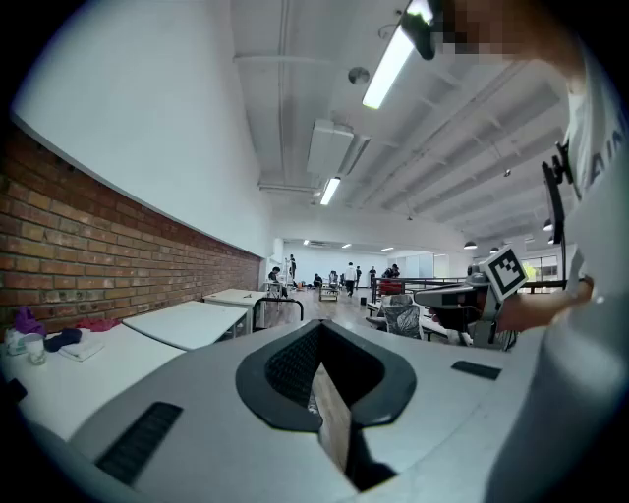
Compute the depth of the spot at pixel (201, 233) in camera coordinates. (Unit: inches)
Approx. 47.3in.
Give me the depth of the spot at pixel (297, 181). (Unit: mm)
Approx. 3364mm.
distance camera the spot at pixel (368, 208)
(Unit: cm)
Approx. 462.9cm.
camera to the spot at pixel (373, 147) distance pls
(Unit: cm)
Approx. 230.6cm.
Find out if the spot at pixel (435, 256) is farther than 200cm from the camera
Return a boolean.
True
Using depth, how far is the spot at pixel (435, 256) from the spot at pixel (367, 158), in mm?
Approx. 4584mm.
